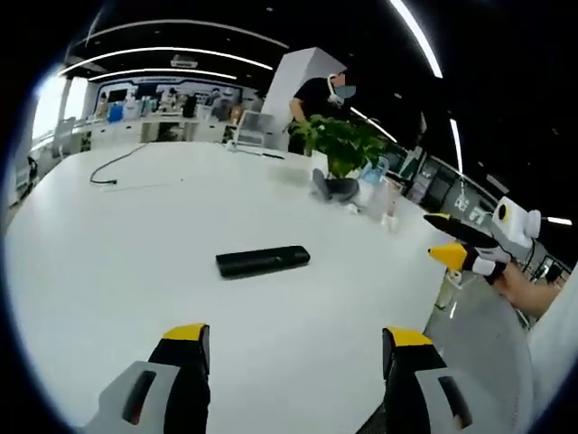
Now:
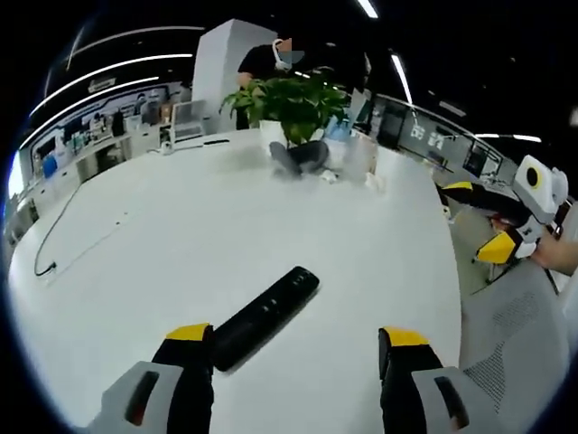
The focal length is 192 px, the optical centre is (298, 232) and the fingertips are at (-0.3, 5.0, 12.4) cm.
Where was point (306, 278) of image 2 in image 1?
[303, 256]
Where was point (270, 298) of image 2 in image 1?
[276, 256]
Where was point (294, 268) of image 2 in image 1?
[299, 246]
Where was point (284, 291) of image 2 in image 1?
[287, 257]
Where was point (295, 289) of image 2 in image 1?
[293, 259]
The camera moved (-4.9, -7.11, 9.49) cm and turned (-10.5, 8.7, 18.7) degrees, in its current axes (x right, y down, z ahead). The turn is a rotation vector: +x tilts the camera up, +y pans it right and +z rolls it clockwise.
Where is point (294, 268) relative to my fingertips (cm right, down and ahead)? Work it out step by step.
Match in image 1: (299, 246)
Lens distortion: small
With the camera's turn undone = (299, 246) rotated by (10.5, -8.7, -18.7) degrees = (269, 215)
Disparity in y = 215 - 268 = -53 px
Pixels from centre = 215 - 232 = -17 px
Depth = (focal length · move down - pixels from centre · move ahead) / disparity = (192 · (-7.11) - (-17) · 9.49) / (-53) = (-1365.12 - (-161.33)) / (-53) = -1203.79 / (-53) = 22.7 cm
Right of the camera = (x - centre x) · depth / focal length = (294 - 298) · 22.7 / 192 = -0.5 cm
Down from the camera = (y - centre y) · depth / focal length = (268 - 232) · 22.7 / 192 = 4.3 cm
From the fingertips = (right, down, depth) - fingertips = (-0.5, 4.3, 22.7) - (-0.3, 5.0, 12.4) = (-0.2, -0.7, 10.3) cm
Between the fingers? no
